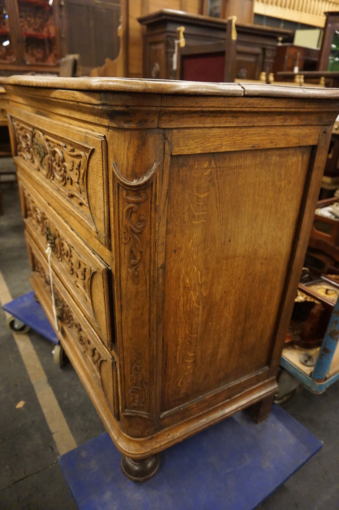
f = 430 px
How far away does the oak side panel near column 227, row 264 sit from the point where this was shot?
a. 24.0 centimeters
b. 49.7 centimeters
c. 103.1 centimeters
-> c
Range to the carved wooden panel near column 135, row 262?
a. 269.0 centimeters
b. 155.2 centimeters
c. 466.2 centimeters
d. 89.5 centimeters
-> d
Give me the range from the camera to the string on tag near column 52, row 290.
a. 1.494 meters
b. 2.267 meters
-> a
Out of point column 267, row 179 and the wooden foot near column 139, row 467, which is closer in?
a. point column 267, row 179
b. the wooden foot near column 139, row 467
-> a
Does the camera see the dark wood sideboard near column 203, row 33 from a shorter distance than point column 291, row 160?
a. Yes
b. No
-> b
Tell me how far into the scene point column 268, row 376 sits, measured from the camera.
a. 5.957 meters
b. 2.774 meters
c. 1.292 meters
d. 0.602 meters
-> c
